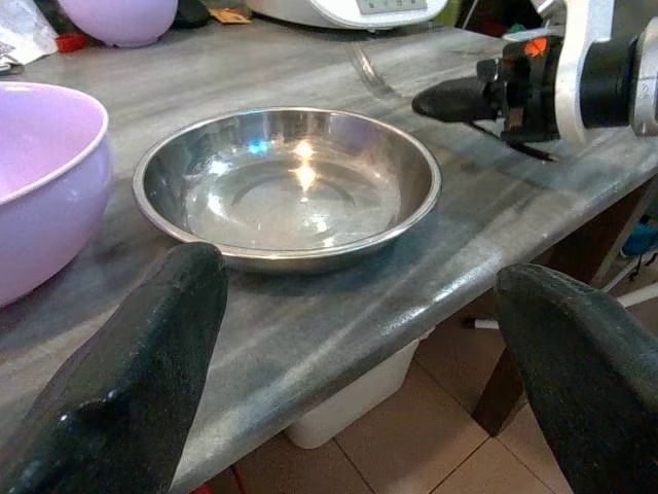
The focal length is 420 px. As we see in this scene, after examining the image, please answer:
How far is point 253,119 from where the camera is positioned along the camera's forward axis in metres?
0.272

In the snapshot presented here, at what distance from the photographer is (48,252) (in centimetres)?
16.0

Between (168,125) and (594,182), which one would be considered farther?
(168,125)

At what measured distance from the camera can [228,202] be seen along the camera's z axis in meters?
0.241

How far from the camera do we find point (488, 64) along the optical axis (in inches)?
9.45

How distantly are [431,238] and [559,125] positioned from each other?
9.0cm

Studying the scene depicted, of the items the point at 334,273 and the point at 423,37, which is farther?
the point at 423,37

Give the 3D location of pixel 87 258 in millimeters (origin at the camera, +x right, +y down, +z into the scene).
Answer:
(-121, 6, 207)

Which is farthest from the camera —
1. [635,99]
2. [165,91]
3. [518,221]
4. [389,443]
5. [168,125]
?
[389,443]

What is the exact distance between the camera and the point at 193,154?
0.247 m

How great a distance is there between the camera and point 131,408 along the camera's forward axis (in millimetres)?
58

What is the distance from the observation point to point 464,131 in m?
0.338

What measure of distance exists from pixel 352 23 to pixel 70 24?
1.099 feet

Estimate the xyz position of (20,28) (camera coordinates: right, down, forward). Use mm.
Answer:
(-339, -238, 456)

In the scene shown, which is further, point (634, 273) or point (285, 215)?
point (634, 273)

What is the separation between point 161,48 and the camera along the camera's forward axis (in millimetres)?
500

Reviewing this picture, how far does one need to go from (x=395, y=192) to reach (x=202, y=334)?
7.07 inches

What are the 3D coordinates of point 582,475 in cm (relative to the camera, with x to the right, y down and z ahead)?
(4.2, 3.9, 7.1)

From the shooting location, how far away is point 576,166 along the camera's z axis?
29.9 cm

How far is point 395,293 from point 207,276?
0.127 meters

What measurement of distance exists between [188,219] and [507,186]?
199mm

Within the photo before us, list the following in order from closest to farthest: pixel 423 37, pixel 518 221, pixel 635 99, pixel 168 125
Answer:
pixel 635 99 → pixel 518 221 → pixel 168 125 → pixel 423 37

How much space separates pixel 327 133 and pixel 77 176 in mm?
157
